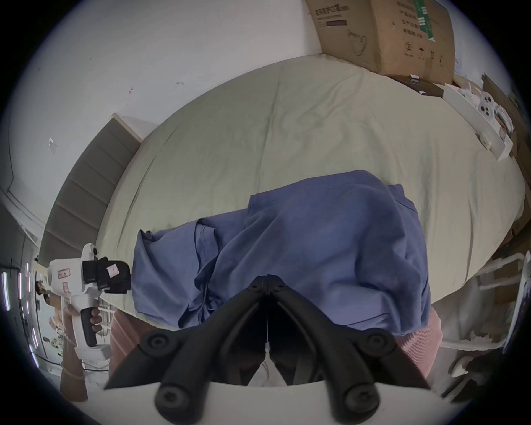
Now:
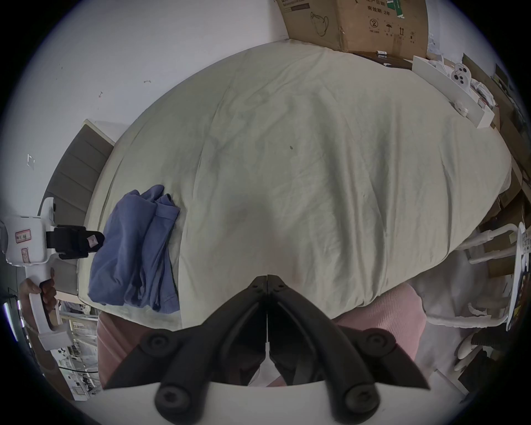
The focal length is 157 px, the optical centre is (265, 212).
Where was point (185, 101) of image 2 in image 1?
[225, 108]
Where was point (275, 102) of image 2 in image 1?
[330, 127]
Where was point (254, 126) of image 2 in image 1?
[313, 150]
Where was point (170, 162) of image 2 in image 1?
[218, 173]
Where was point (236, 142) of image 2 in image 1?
[297, 164]
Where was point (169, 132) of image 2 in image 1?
[212, 140]
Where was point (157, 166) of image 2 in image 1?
[202, 174]
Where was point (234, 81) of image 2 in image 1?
[279, 95]
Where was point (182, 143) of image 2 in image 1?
[231, 154]
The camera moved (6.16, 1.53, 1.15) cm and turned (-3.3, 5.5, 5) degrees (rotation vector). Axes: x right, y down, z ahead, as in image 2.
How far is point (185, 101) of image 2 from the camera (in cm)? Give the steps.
In image 1: (225, 108)
Lens distortion: too large to triangulate
Depth: about 40.0 cm
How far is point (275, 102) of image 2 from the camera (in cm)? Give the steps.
In image 1: (330, 127)
Lens distortion: too large to triangulate
Depth: about 23.1 cm
